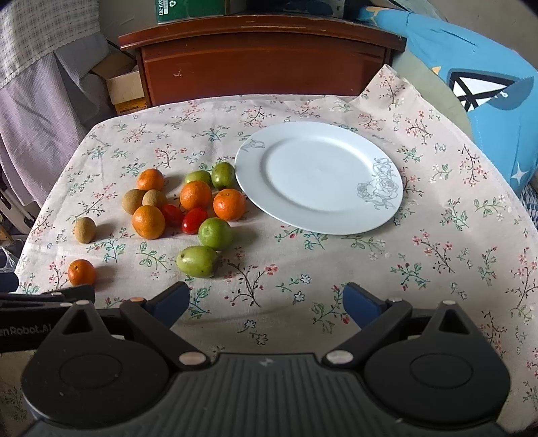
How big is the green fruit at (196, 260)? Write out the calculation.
Actual span ≈ 2.7 cm
Edge pixels: (192, 276), (201, 245)
Span in the image = √((201 − 192)² + (276 − 245)²) = 32 px
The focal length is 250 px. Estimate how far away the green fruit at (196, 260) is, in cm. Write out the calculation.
Distance = focal length × actual span / span in the image = 250 × 2.7 / 32 = 21.1 cm
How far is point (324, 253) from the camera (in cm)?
22.7
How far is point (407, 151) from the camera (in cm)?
33.1
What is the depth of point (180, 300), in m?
0.119
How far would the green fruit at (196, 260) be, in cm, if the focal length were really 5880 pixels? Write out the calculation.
Distance = focal length × actual span / span in the image = 5880 × 2.7 / 32 = 496.1 cm
